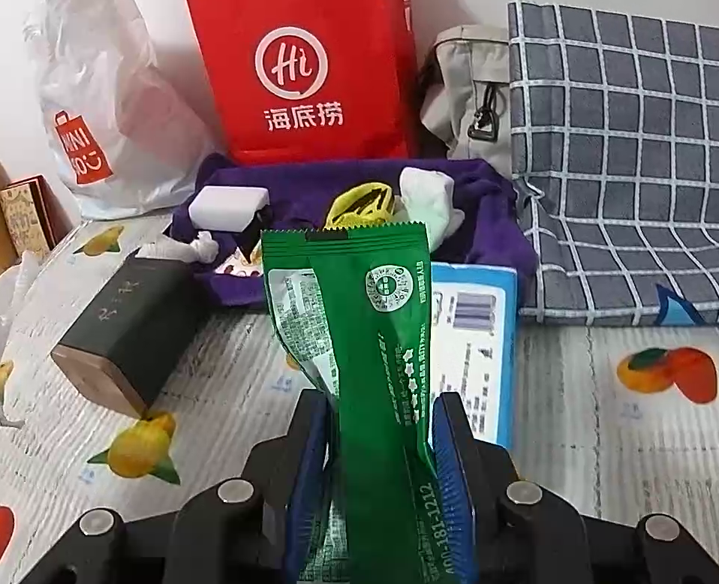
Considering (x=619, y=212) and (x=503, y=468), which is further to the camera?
(x=619, y=212)

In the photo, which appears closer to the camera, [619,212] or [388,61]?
[619,212]

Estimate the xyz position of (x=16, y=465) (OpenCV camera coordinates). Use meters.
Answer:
(-0.299, 0.149, 0.296)

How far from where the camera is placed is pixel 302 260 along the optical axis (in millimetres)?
118

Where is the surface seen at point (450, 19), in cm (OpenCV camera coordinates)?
(11.0, -33.8, 49.3)

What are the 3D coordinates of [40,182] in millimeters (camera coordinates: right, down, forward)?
(-690, -230, 798)

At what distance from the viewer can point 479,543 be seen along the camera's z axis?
6.4 centimetres

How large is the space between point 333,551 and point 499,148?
1.455 ft

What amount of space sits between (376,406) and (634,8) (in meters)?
0.597

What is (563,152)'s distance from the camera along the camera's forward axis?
38.0cm

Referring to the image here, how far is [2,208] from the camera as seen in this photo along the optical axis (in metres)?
0.820

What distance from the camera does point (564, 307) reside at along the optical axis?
314 millimetres

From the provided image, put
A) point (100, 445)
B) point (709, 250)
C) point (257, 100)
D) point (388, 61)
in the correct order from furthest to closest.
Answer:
point (257, 100) > point (388, 61) > point (709, 250) > point (100, 445)

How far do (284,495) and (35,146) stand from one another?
100.5cm

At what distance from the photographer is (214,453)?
0.965 ft

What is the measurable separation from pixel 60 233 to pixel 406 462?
104.7cm

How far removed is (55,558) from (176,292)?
31.9cm

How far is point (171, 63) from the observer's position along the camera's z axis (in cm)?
59.3

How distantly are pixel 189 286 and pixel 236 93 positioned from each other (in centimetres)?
26.4

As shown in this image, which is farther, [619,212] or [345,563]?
[619,212]

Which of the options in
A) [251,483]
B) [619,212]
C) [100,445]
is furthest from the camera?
[619,212]

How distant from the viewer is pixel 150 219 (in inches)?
22.08

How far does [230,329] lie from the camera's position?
1.264 ft
